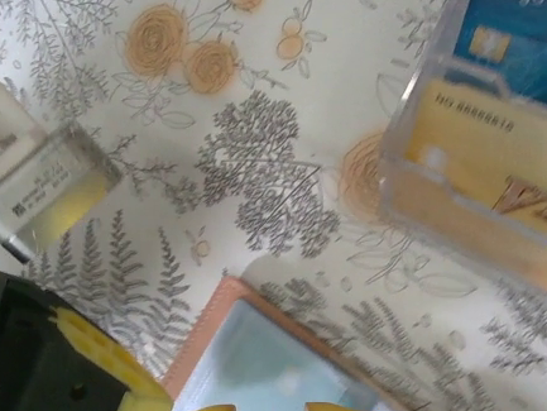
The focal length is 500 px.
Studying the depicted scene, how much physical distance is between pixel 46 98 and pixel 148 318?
0.497 ft

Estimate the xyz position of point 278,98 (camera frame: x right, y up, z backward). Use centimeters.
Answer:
(0.2, 4.9, -23.2)

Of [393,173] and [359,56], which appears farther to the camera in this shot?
[359,56]

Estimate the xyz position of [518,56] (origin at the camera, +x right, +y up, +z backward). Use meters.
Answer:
(0.075, 0.045, -0.154)

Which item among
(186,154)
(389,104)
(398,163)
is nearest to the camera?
(398,163)

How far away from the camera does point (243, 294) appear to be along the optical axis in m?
0.223

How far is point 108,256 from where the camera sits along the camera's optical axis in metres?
0.259

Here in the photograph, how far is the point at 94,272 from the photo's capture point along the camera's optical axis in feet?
0.859

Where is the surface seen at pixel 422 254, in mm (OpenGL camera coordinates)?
(59, -20, -194)

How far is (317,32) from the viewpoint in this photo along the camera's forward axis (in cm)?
22.9

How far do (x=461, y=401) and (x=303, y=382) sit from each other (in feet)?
0.196

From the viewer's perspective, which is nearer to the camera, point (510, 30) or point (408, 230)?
point (510, 30)

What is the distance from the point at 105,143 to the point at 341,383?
0.582 feet

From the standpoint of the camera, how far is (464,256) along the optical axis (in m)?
0.187

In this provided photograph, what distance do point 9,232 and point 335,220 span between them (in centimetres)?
12.4

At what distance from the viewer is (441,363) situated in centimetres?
18.5

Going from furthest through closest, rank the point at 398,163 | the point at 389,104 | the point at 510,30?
1. the point at 389,104
2. the point at 398,163
3. the point at 510,30

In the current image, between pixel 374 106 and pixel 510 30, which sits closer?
pixel 510 30

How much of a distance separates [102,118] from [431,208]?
0.610 ft

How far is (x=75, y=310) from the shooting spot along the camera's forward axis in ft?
0.659

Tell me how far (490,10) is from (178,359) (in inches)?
7.47

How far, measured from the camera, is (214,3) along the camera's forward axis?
0.256 meters

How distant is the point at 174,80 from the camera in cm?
25.9
